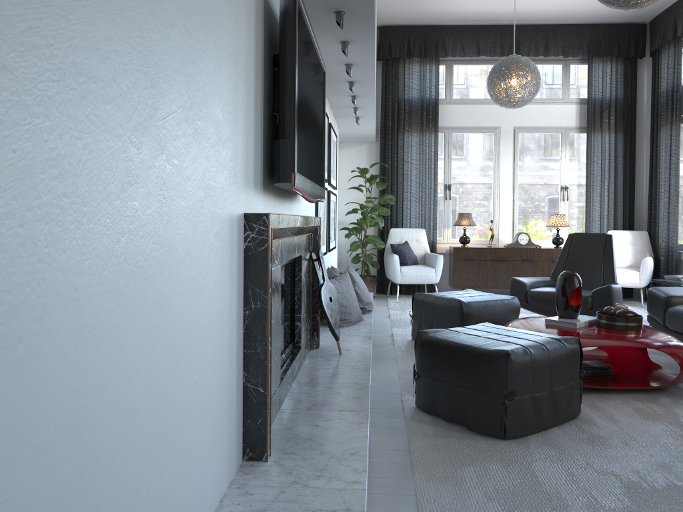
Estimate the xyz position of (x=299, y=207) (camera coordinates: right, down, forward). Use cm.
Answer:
(-22, -13, 310)

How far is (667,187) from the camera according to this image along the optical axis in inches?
255

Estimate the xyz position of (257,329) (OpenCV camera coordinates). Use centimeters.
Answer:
(-26, 30, 181)

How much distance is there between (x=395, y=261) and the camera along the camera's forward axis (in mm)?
6551

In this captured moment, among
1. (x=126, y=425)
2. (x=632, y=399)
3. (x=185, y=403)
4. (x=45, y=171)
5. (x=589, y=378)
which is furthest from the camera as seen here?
(x=589, y=378)

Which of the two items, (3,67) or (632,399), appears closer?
(3,67)

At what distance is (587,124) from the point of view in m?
7.10

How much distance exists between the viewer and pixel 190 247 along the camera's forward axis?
4.23 ft

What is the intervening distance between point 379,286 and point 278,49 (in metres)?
5.28

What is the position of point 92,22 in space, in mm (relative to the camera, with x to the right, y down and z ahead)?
(-352, -297, 835)

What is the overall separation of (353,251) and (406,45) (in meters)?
2.62

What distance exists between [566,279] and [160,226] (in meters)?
2.88

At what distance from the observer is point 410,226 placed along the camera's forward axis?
724cm

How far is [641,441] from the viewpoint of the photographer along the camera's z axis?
95.4 inches

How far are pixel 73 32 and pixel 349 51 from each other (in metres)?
2.81

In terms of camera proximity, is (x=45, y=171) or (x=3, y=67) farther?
(x=45, y=171)

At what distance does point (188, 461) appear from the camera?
1.29m

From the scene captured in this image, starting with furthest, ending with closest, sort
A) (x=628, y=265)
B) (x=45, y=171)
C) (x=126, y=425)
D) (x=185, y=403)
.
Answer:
(x=628, y=265) → (x=185, y=403) → (x=126, y=425) → (x=45, y=171)

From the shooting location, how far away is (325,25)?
9.80ft

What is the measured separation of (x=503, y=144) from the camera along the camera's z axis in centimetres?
729

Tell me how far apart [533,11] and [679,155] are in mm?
2257

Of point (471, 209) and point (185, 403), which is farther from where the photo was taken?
point (471, 209)

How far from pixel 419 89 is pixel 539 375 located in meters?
5.24
